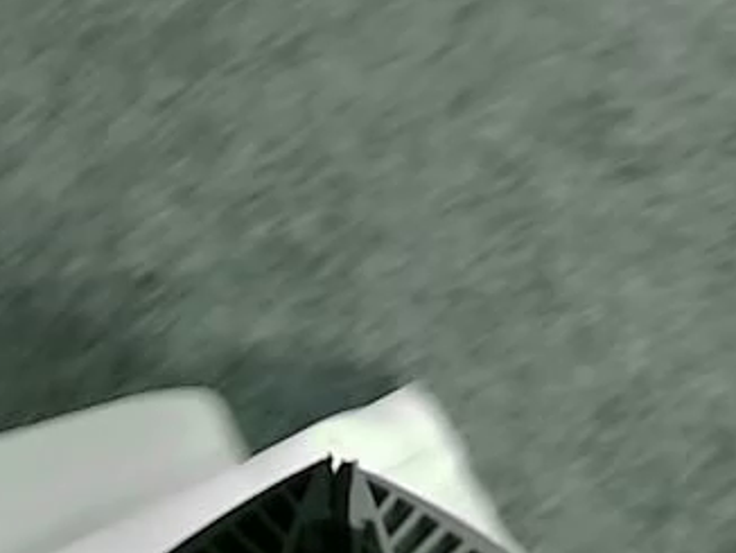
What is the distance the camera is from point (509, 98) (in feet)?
0.645

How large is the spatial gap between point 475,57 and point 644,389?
0.230ft

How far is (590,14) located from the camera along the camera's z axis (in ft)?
0.671

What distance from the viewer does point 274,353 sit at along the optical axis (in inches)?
6.90

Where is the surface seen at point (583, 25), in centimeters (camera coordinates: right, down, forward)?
(4.2, -4.9, 20.4)

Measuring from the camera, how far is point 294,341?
0.176m

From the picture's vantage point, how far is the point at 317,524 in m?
0.122

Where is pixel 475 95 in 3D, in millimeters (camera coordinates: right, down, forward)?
(20, -34, 196)

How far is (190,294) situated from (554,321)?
0.211ft

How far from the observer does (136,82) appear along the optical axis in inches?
7.40

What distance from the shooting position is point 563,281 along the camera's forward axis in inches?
7.33

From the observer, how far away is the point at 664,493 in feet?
0.573

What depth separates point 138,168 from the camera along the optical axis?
0.599ft

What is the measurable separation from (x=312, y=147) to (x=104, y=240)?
0.041m

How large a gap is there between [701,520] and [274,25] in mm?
118

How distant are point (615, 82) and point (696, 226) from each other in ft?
0.106

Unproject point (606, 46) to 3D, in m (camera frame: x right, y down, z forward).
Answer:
(0.047, -0.045, 0.203)
